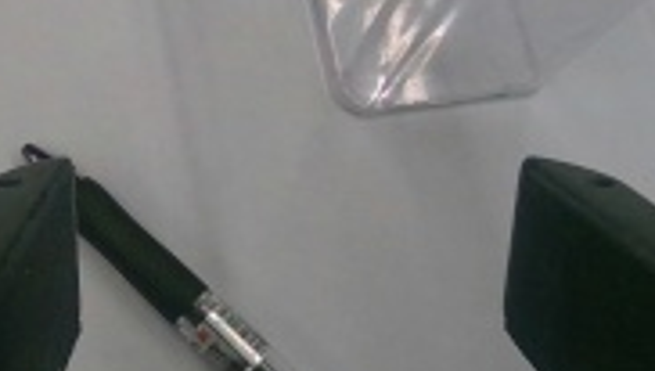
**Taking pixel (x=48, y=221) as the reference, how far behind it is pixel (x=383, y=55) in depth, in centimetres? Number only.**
10.1

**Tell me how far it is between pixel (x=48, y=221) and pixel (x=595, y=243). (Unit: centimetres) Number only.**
5.9

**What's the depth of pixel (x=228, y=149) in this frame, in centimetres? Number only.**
19.3

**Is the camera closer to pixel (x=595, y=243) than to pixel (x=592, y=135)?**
Yes.

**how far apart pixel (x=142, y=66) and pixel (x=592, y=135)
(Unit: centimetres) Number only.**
12.1

